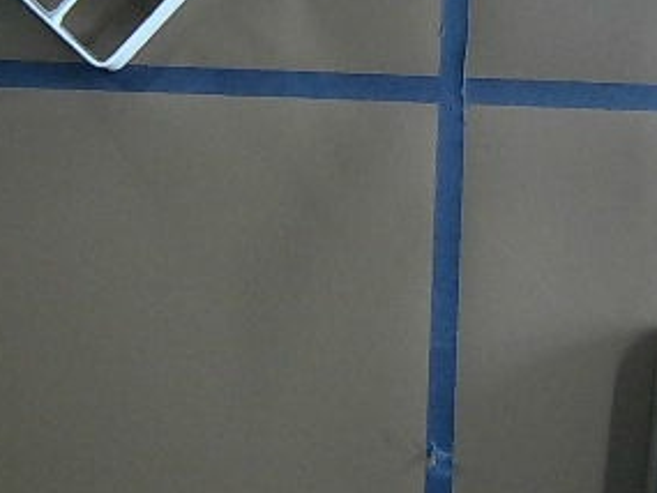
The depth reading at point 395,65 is 384 millimetres.
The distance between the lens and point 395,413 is 391 millimetres.
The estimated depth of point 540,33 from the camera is 379 millimetres.
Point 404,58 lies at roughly 384 millimetres from the camera.
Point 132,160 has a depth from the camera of 394 millimetres.
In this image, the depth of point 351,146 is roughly 387 millimetres.
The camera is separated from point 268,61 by 388 millimetres.
